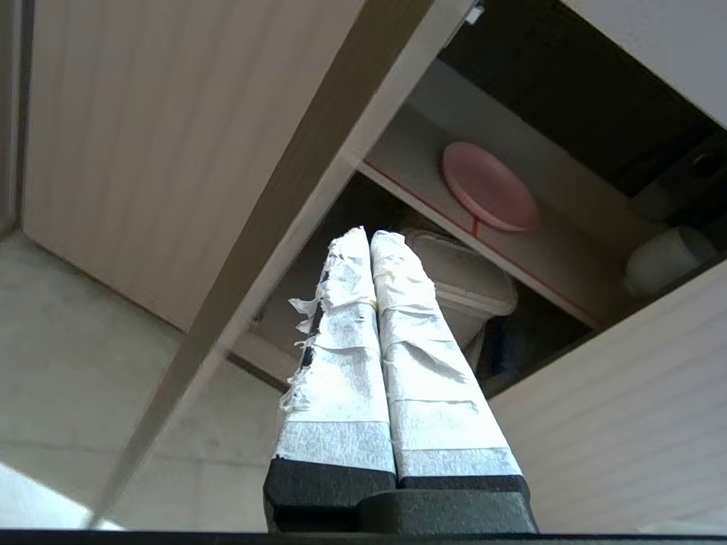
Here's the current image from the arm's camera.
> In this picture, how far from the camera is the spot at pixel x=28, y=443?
It's roughly 70.9 cm from the lens.
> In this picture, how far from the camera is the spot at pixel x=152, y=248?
It's roughly 78.3 cm from the lens.
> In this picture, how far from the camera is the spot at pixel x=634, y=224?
It's roughly 98.8 cm from the lens.
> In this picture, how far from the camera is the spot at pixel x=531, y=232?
It's roughly 87.6 cm from the lens.
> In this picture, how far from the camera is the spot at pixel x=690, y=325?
It's roughly 62.9 cm from the lens.
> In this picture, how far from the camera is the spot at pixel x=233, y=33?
It's roughly 52.2 cm from the lens.
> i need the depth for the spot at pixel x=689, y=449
Approximately 77.4 cm.
